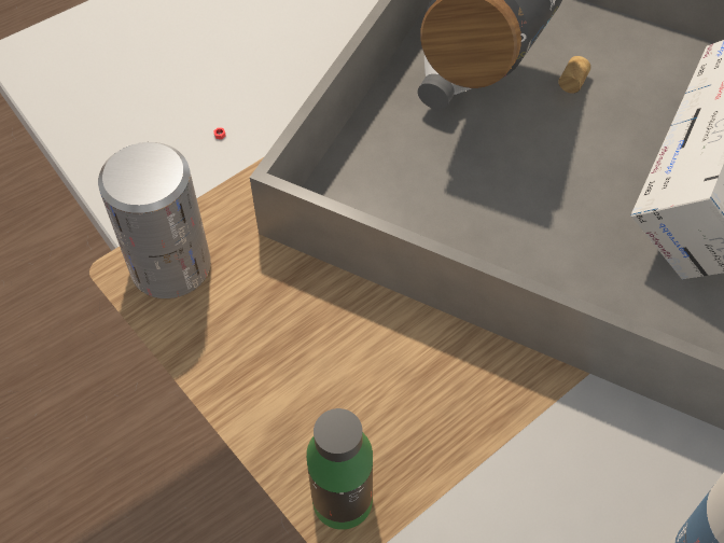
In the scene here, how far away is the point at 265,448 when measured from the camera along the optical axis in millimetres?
725

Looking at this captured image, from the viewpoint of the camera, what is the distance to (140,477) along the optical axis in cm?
166.2

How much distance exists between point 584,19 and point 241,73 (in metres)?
0.34

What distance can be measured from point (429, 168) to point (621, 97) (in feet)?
0.65

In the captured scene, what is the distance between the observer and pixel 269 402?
746 mm

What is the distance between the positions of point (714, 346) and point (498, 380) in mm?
171

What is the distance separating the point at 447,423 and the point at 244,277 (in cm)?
20.6

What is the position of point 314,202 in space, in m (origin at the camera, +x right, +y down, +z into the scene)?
(-0.037, -0.053, 0.757)

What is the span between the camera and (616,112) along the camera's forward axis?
0.90 meters

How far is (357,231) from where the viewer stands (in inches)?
29.81

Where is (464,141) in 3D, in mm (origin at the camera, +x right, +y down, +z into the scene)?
(92, -116, 884)

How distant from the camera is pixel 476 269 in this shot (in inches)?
28.41

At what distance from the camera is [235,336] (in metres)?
0.78

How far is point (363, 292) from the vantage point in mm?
800

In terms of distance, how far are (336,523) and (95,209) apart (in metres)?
0.35

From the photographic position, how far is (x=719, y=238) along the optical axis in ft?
2.44

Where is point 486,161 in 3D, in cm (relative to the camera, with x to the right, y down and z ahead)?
(10.9, -9.7, 87.1)
